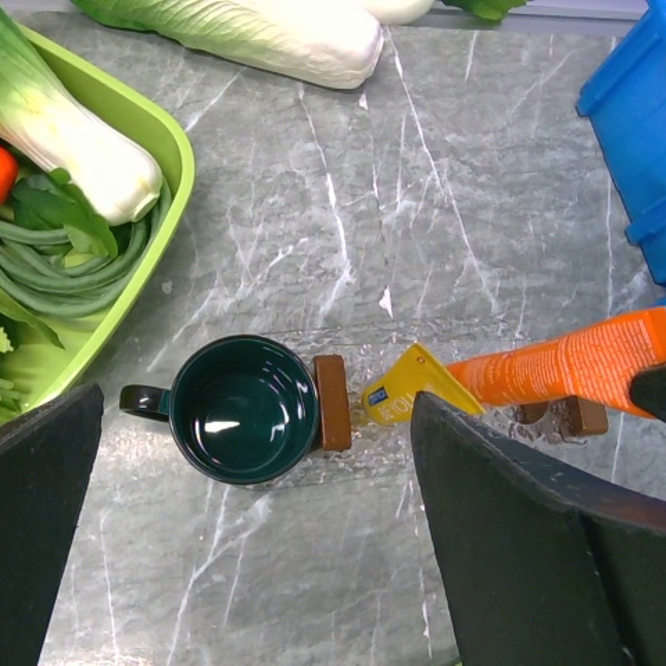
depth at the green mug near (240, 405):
39 cm
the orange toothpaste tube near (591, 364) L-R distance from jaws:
right 14 cm
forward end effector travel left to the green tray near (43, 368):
15 cm
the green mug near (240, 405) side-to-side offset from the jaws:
left 2 cm
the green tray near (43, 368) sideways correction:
left 17 cm
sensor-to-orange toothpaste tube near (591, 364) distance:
23 cm
